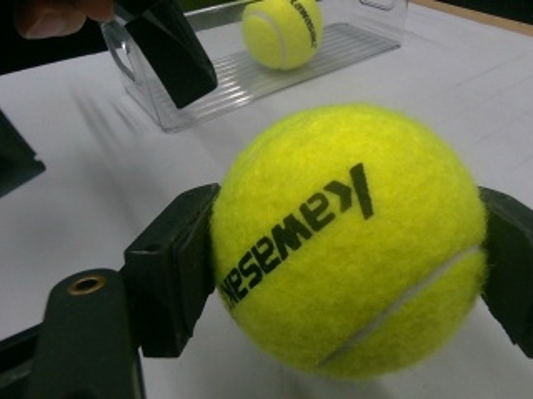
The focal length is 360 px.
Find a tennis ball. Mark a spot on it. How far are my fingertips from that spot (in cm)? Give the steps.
Where the fingertips would meet: at (339, 220), depth ≈ 11.2 cm
Tennis ball: at (348, 213), depth ≈ 6.9 cm
Ahead = object depth − fingertip depth = 6.9 − 11.2 = -4.3 cm
Right of the fingertips ≈ -0.2 cm
Down from the fingertips ≈ -0.4 cm
Total distance = √(ahead² + right² + down²) = √((-4.3)² + (-0.2)² + (-0.4)²) = 4.3 cm
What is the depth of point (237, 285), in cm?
8.0
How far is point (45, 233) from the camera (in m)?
0.186
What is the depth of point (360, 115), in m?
0.078
